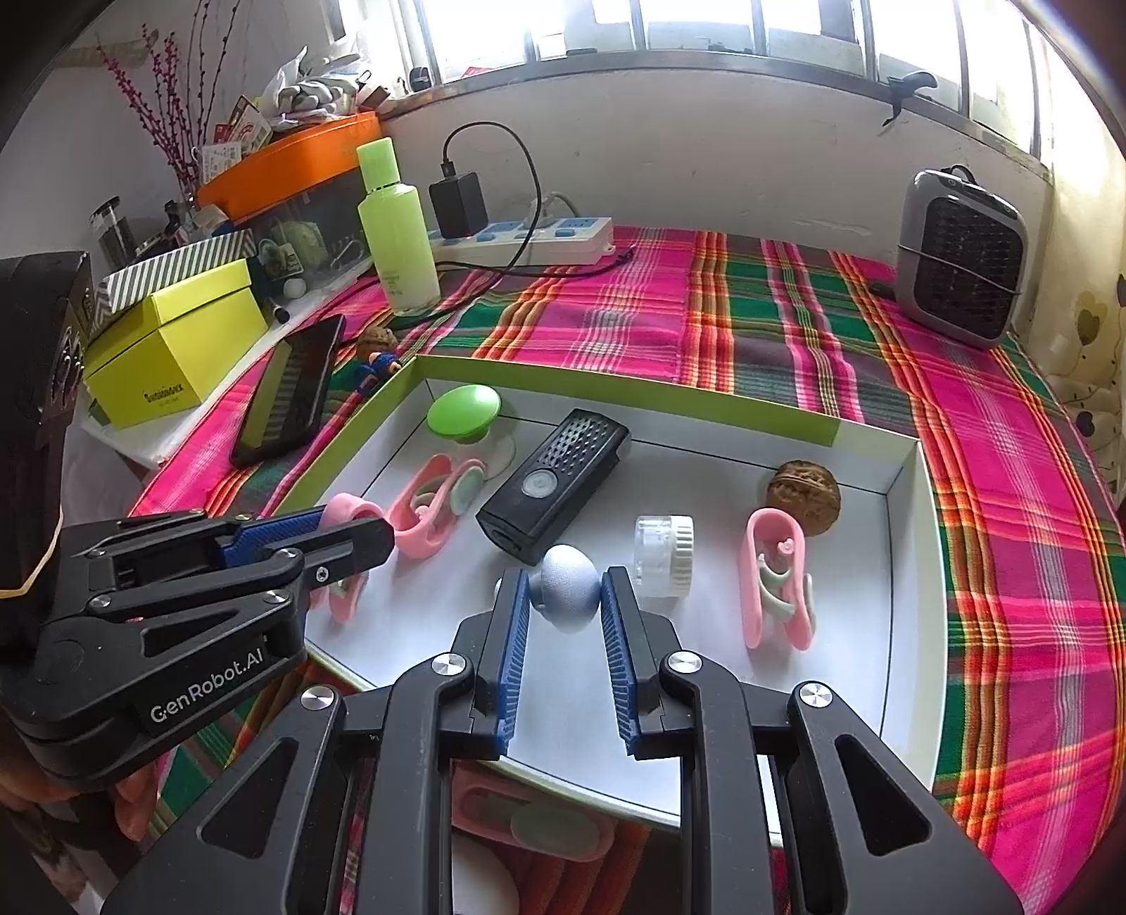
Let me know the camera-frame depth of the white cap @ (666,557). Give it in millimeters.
Roughly 130 mm
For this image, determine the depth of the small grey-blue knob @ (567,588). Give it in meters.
Roughly 0.114 m
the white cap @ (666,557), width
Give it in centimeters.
Roughly 1.9 cm
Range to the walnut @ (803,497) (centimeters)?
Roughly 13.9 cm
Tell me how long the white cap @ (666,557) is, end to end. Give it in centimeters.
Roughly 2.7 cm
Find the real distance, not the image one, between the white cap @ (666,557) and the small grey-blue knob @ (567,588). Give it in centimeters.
Roughly 3.5 cm
